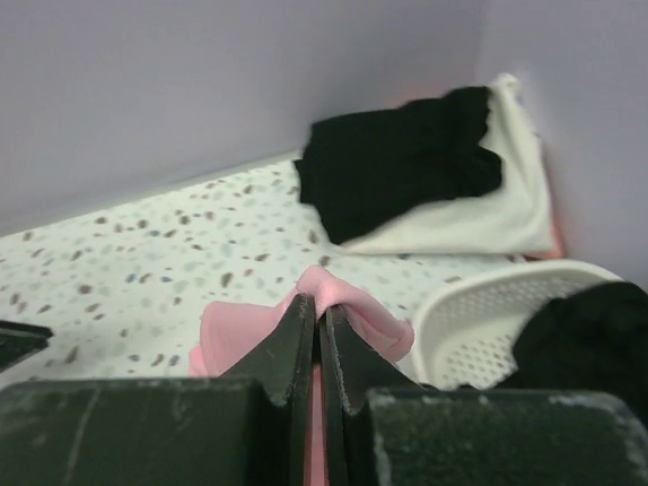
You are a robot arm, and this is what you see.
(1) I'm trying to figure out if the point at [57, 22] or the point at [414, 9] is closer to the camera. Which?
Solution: the point at [57, 22]
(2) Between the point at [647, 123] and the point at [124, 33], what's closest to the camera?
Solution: the point at [647, 123]
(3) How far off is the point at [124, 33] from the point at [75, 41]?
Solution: roughly 62 mm
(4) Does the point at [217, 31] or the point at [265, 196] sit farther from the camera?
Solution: the point at [265, 196]
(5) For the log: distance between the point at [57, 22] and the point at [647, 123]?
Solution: roughly 649 mm
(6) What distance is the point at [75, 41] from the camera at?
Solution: roughly 552 mm
